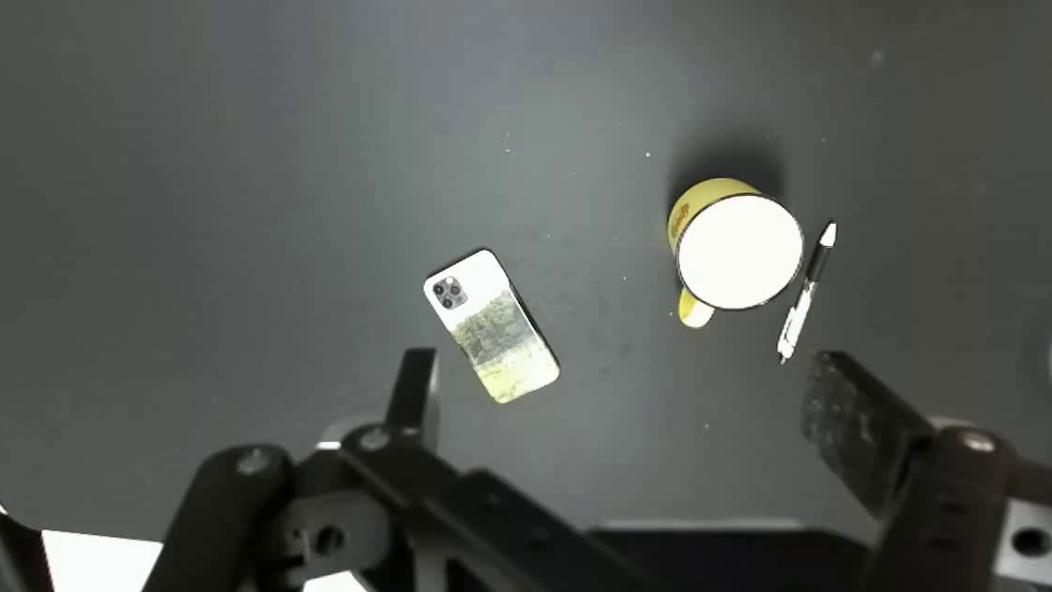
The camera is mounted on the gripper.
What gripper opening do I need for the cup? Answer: 10 cm
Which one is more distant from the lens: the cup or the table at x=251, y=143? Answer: the table
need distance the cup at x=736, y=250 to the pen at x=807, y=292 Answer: 14 cm
